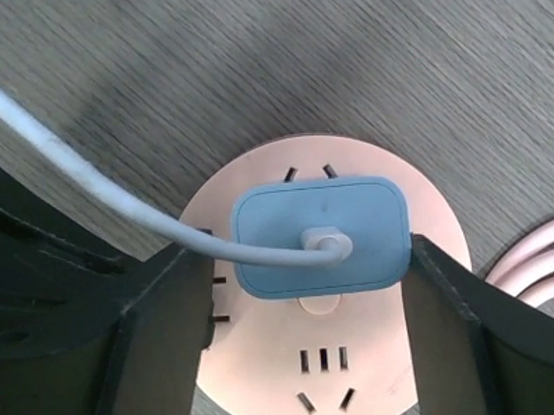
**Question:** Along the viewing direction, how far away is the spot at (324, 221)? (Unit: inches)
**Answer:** 5.1

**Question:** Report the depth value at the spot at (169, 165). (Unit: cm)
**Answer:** 20.0

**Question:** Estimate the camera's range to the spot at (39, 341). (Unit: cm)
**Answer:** 7.7

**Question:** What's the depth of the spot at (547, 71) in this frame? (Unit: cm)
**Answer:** 19.1

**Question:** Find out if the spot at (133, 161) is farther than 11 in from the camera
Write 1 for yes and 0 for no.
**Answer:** 0

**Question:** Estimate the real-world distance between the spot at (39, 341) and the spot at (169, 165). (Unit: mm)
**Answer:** 127

